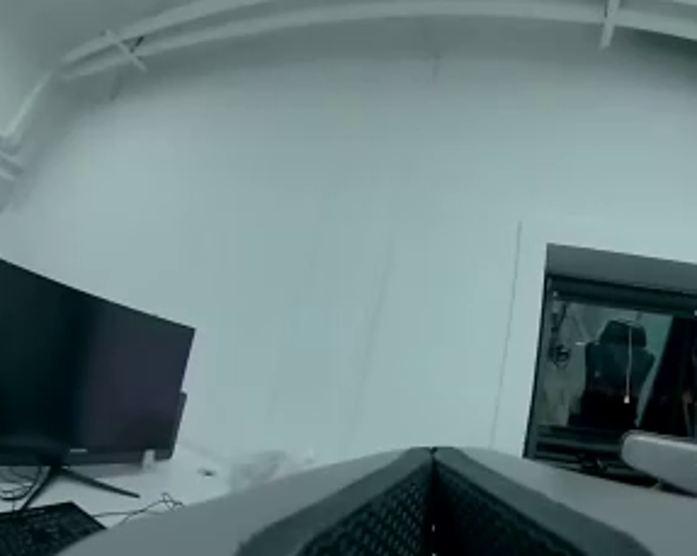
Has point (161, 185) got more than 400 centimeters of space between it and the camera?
no
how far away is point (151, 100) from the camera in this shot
~253.0 centimeters
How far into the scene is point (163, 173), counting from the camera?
~211.3 centimeters
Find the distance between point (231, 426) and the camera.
~141.0 centimeters
